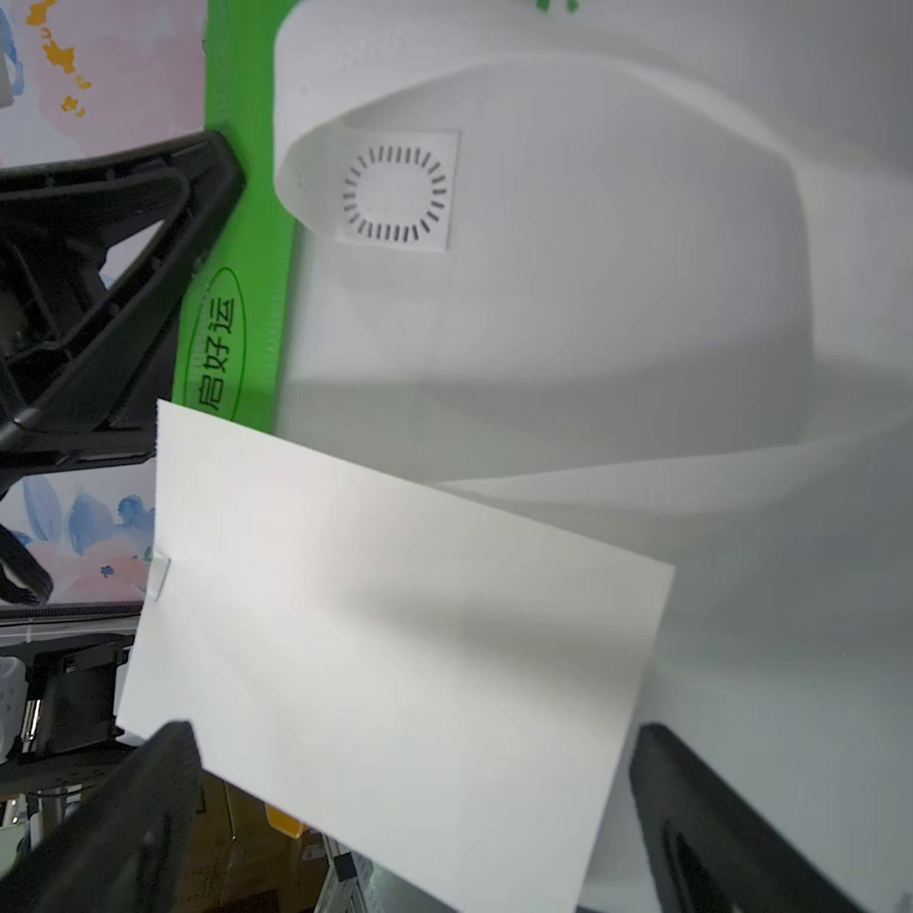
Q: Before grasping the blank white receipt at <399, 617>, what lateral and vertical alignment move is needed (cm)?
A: 0.7 left and 0.6 up
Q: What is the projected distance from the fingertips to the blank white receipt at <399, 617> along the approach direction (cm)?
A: 2.6
